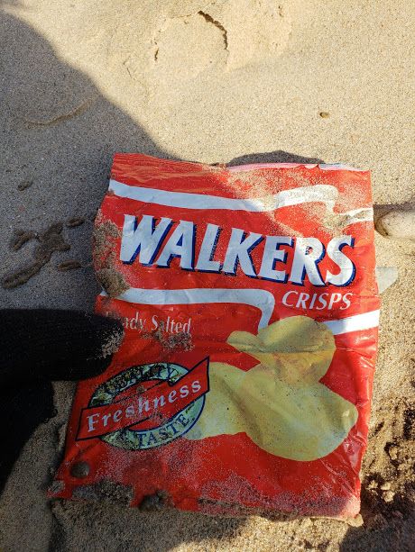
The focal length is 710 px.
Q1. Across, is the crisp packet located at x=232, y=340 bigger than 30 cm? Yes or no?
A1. no

